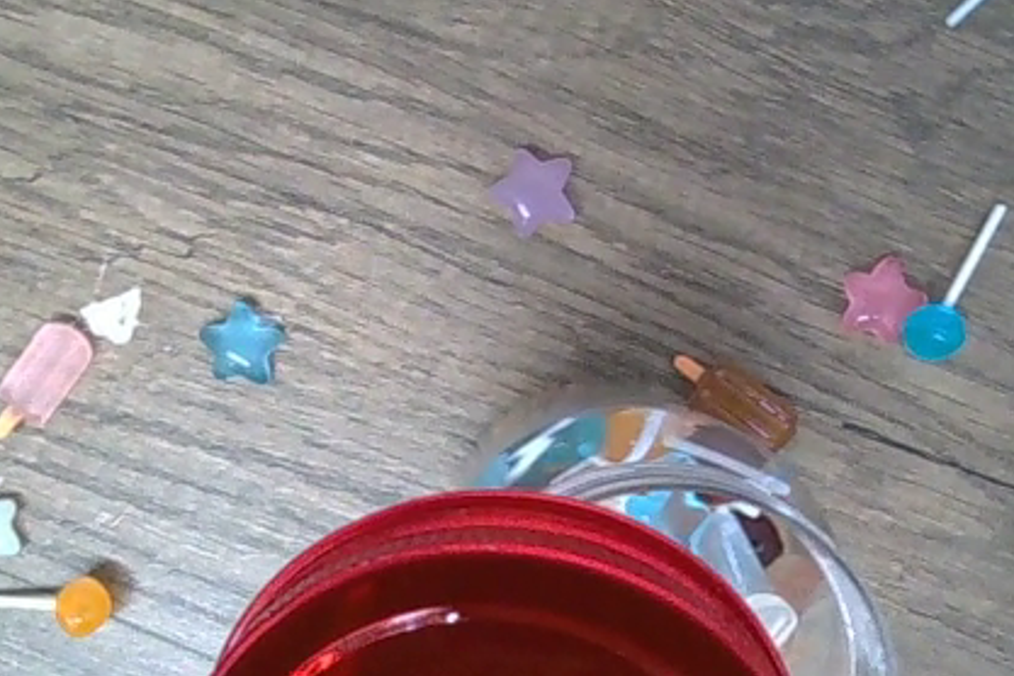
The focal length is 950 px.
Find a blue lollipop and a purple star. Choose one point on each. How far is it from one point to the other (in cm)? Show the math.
Blue lollipop: pixel (934, 329), depth ≈ 23.4 cm
Purple star: pixel (531, 190), depth ≈ 24.0 cm
Difference across the image ≈ 10.6 cm
Depth difference = 24.0 - 23.4 = 0.6 cm
Total distance = √(difference across the image² + depth difference²) = √(10.6² + 0.6²) = 10.6 cm
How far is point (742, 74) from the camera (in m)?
0.237
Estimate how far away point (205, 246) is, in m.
0.248
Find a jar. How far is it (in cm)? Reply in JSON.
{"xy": [638, 455], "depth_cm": 16.8}
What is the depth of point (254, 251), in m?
0.248
